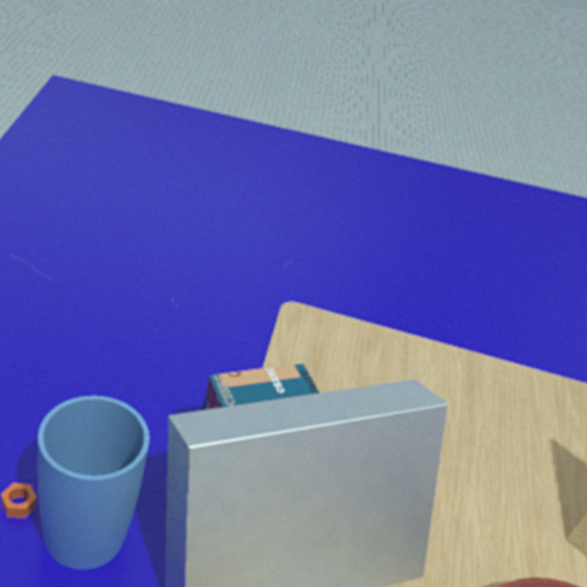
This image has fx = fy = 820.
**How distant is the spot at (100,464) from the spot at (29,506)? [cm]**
4.5 centimetres.

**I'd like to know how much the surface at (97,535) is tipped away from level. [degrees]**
86 degrees.

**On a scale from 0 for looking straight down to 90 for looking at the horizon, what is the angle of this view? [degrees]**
53 degrees.

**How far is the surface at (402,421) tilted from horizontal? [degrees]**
70 degrees.

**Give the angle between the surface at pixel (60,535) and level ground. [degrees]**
85 degrees.

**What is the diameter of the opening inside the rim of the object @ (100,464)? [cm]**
4.8 centimetres.

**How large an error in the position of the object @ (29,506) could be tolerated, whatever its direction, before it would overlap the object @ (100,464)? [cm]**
1.0 centimetres.

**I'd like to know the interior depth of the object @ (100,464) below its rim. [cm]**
7.2 centimetres.

